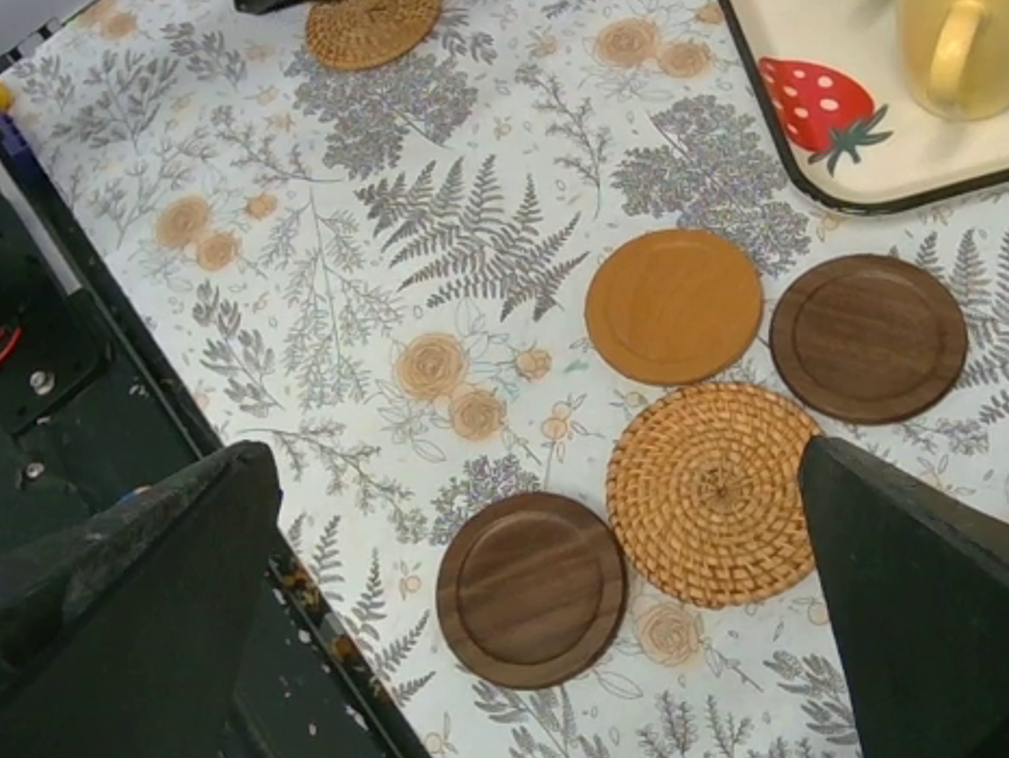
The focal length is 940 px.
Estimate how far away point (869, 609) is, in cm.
12.0
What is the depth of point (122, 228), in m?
0.611
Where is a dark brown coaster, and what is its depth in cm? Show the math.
Position in the image: (869, 330)
Edge pixels: (771, 340), (966, 340)
Apparent size = 966 − 771 = 195 px
True size ≈ 8.9 cm
Distance = focal length × true size / apparent size = 940 × 8.9 / 195 = 42.9 cm
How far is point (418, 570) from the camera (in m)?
0.453
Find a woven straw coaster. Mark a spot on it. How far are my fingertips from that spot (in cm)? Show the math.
Where the fingertips would meet: at (538, 457), depth ≈ 14.9 cm
Woven straw coaster: at (704, 494), depth ≈ 43.1 cm
Forward = object depth − fingertip depth = 43.1 − 14.9 = 28.2 cm
Right of the fingertips ≈ 7.5 cm
Down from the fingertips ≈ 5.2 cm
Total distance = √(forward² + right² + down²) = √(28.2² + 7.5² + 5.2²) = 29.6 cm
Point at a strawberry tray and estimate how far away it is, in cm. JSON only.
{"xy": [875, 157], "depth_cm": 49.3}
